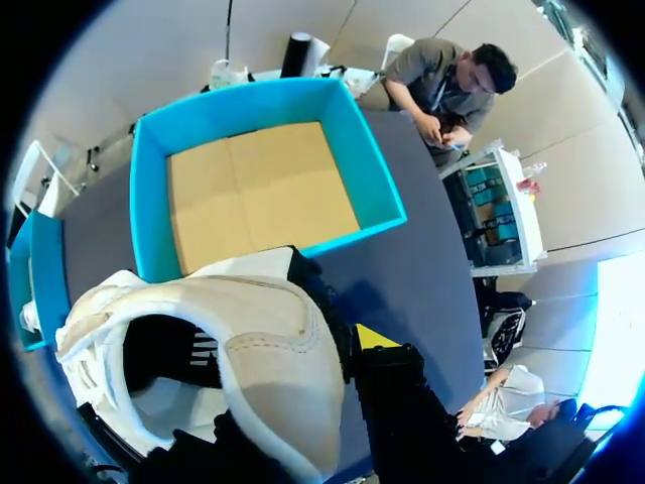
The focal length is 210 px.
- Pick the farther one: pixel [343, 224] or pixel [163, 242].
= pixel [343, 224]
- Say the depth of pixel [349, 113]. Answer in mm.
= 323
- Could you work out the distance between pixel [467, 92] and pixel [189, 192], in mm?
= 1138
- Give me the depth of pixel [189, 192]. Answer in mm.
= 320
